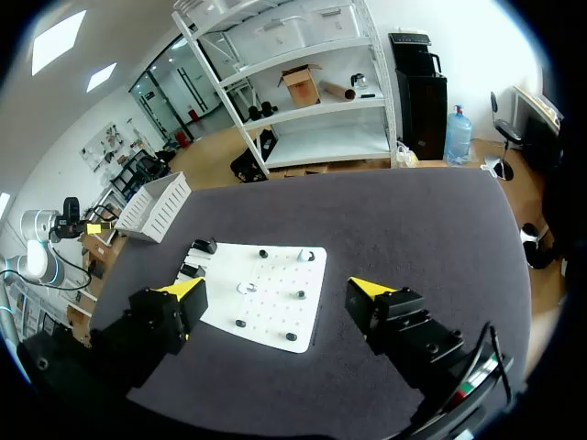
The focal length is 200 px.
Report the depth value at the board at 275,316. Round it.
10 inches.
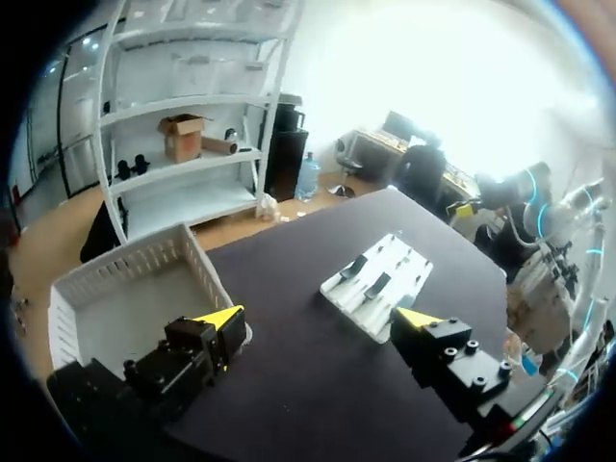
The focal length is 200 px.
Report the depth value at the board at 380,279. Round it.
14 inches.
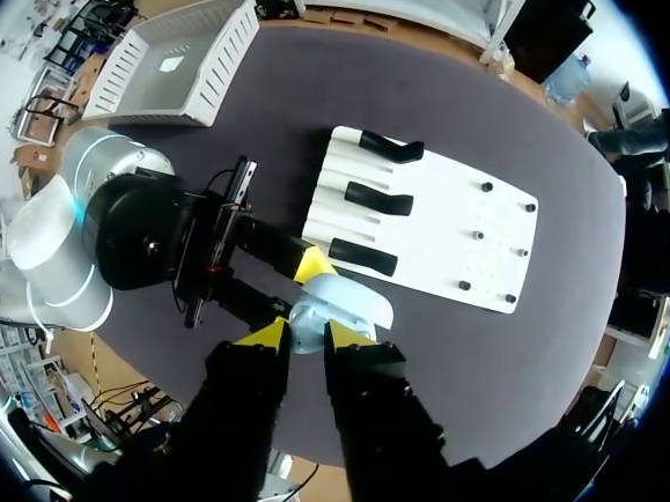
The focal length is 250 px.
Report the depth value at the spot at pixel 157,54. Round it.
11 inches.
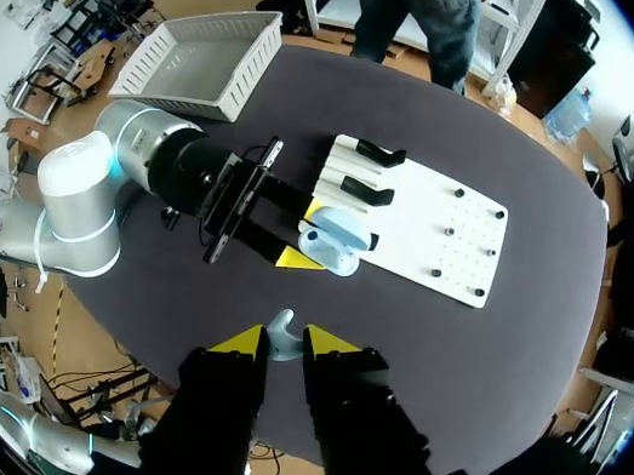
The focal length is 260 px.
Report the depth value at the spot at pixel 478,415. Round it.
11 inches.
